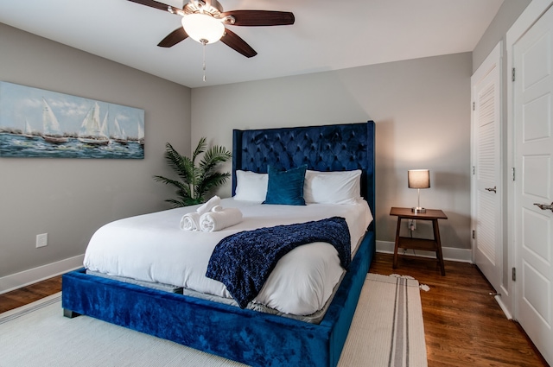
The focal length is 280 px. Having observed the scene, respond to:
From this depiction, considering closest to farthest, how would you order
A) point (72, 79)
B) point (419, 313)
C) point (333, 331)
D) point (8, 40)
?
point (333, 331), point (419, 313), point (8, 40), point (72, 79)

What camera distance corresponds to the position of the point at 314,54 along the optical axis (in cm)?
333

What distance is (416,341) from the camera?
1.82 m

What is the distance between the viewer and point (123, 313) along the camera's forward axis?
1855 millimetres

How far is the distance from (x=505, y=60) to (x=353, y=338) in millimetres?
2401

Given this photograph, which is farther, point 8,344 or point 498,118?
point 498,118

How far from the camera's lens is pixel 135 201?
3.88 metres

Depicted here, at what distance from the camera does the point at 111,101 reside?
3.53 meters

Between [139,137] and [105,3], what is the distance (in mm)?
1855

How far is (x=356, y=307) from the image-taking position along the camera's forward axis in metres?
2.22

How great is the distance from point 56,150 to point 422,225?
13.9 ft

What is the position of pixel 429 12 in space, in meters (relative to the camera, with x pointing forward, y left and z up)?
(2.42, -1.31, 1.47)

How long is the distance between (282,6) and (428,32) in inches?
59.6

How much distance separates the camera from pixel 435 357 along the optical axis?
1.66 metres

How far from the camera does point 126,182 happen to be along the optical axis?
12.3 feet

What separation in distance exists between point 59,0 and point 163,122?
2.13 m

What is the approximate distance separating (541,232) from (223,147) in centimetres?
391

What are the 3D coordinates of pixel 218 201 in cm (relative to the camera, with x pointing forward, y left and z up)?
(237, 49, -15)

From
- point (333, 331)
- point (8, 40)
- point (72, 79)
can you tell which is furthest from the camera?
point (72, 79)

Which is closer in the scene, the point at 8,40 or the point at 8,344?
the point at 8,344

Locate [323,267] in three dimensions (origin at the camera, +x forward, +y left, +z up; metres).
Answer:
(1.52, -0.25, -0.45)

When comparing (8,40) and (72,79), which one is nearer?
(8,40)

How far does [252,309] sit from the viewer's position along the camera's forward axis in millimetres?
1548
